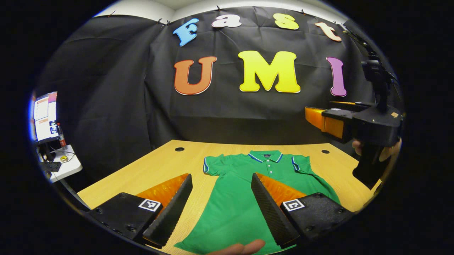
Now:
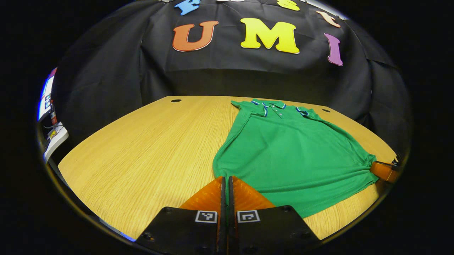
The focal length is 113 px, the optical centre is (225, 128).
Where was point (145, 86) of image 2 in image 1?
[152, 127]
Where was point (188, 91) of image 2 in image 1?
[192, 136]
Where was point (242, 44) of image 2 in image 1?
[240, 88]
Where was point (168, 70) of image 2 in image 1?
[172, 114]
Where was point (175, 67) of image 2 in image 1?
[178, 112]
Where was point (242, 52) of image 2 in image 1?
[241, 97]
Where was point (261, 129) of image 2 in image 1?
[246, 194]
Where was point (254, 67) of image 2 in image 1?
[254, 114]
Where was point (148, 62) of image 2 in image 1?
[153, 103]
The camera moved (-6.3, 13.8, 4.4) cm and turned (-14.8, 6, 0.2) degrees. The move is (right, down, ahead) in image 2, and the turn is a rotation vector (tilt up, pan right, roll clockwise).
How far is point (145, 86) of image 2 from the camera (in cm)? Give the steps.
Same point in image 1: (152, 127)
Lens distortion: too large to triangulate
Depth by eye ≈ 58.5 cm
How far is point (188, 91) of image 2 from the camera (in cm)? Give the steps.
Same point in image 1: (192, 136)
Lens distortion: too large to triangulate
Depth by eye ≈ 62.1 cm
